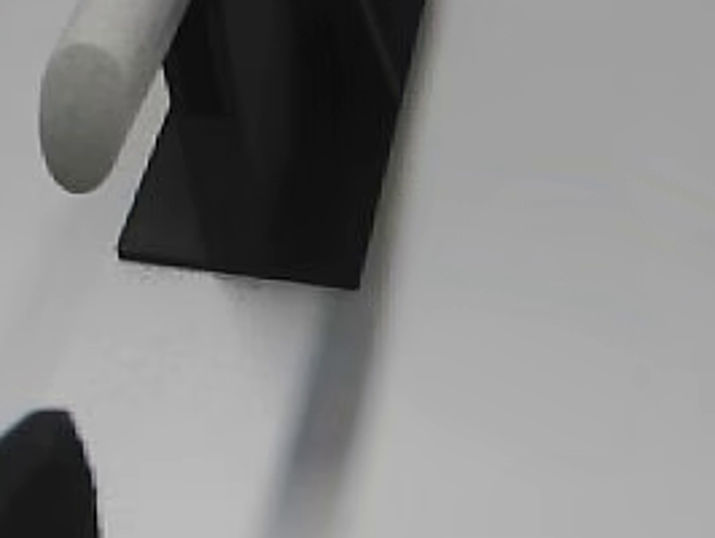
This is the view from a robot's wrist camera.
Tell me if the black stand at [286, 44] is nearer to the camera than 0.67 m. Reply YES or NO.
YES
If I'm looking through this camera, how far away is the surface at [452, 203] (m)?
0.434 m
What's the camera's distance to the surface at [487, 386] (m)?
0.394 m
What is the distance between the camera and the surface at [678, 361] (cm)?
39.6 cm
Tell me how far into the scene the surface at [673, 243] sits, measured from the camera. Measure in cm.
42.1 cm
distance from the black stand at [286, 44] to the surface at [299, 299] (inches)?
3.1 in
